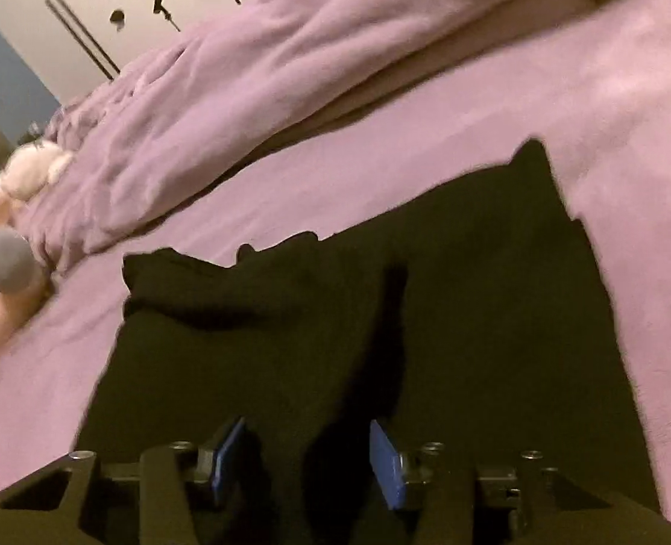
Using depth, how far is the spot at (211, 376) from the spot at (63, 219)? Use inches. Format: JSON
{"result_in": 23.5}
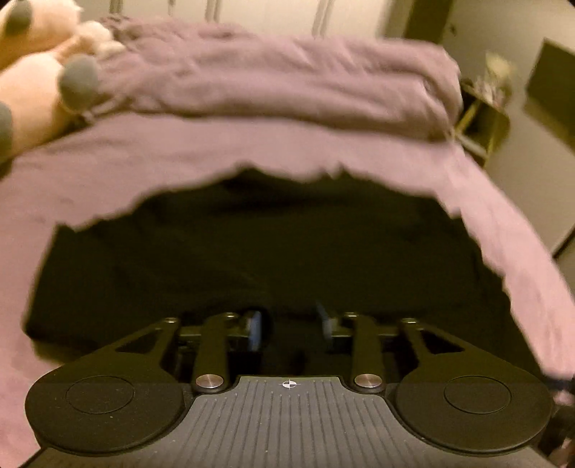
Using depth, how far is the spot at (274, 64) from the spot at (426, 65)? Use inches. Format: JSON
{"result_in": 15.3}
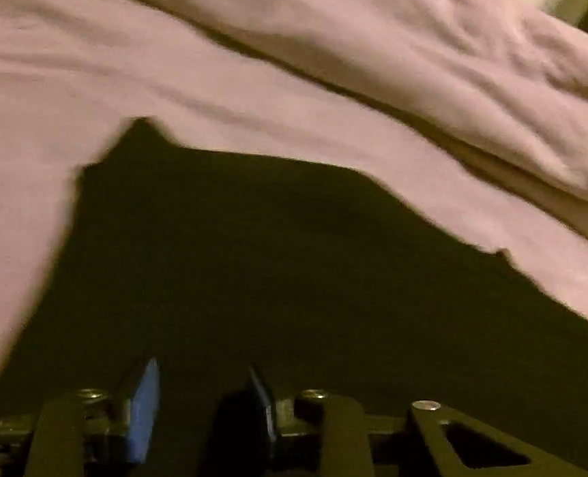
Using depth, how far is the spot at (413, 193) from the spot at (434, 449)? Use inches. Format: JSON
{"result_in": 13.4}
